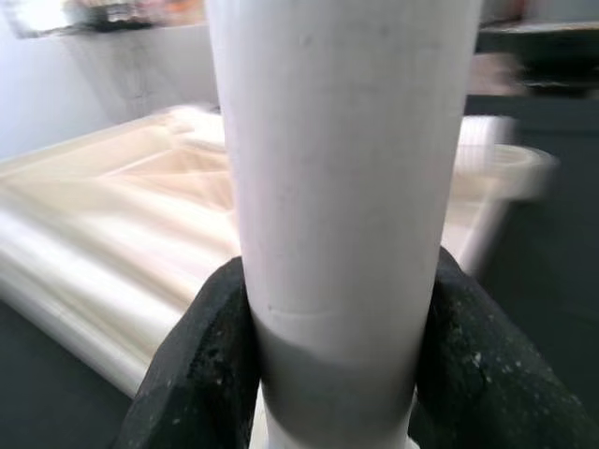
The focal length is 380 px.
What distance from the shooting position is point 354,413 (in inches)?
2.76

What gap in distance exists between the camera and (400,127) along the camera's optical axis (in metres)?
0.05

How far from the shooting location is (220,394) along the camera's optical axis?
6.2 cm

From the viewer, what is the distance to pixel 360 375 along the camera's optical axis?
6.6 centimetres

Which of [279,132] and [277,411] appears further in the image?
[277,411]

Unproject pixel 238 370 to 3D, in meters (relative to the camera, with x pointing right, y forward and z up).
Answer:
(-0.011, 0.066, -0.026)

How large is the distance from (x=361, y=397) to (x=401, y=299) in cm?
2.1

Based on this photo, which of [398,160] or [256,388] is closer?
[398,160]

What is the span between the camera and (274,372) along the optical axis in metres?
0.07

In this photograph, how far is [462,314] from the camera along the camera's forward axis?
6.4 cm

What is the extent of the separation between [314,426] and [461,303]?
37 mm

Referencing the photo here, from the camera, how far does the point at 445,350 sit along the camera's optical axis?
65mm

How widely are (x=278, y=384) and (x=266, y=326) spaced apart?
1.5cm

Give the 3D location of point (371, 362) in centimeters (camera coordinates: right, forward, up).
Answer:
(1.2, 6.5, -2.4)

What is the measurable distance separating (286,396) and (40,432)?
0.442 ft

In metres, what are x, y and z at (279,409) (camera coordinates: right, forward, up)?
(-0.004, 0.077, -0.039)

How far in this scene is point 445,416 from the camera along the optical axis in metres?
0.06

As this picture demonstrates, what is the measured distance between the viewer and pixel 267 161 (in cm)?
5.5

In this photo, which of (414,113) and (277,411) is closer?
(414,113)

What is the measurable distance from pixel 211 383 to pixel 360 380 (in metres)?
0.03
